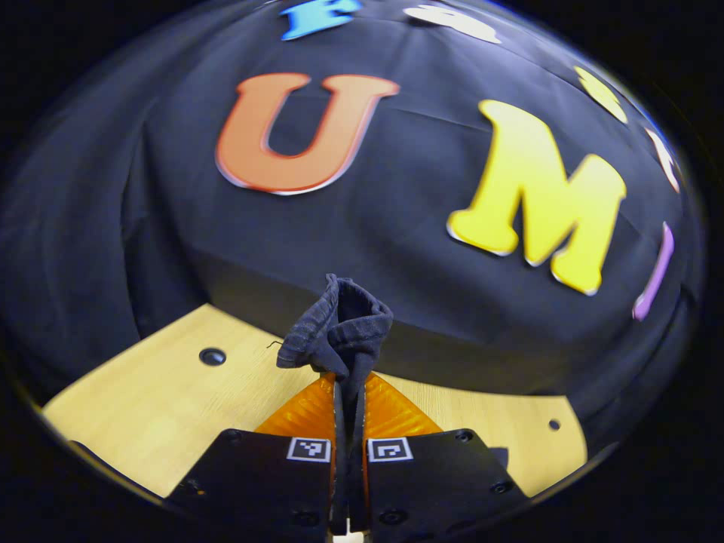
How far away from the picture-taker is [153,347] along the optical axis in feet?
1.13

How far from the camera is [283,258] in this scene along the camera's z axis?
1.398 feet

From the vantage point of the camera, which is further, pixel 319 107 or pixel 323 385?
pixel 319 107

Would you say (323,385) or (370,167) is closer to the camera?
(323,385)

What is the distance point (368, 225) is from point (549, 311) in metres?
0.38

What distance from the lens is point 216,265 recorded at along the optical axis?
0.46 m

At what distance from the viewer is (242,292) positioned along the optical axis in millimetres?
486

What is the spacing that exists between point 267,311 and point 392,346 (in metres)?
0.28

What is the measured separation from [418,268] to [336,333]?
27.1 cm

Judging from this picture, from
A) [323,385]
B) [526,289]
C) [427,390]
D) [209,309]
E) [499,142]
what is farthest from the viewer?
[209,309]

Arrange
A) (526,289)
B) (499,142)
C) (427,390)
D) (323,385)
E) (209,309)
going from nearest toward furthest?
1. (323,385)
2. (499,142)
3. (526,289)
4. (427,390)
5. (209,309)

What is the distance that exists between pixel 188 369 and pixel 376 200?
48.7 cm

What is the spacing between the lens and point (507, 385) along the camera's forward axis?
44.3 cm

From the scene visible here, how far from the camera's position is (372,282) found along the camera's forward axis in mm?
403

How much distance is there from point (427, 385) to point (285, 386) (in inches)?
12.25

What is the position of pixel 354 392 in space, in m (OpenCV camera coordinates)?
(-0.003, 0.073, 0.113)

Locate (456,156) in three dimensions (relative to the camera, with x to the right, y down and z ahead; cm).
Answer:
(14.5, -19.9, 31.0)

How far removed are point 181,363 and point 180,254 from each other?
1.027ft

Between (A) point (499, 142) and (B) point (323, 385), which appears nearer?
(B) point (323, 385)

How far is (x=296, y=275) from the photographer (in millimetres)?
431

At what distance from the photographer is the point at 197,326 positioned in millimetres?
469

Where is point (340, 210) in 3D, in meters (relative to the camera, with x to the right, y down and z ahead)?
(-0.034, -0.112, 0.375)

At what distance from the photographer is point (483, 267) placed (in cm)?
35.3
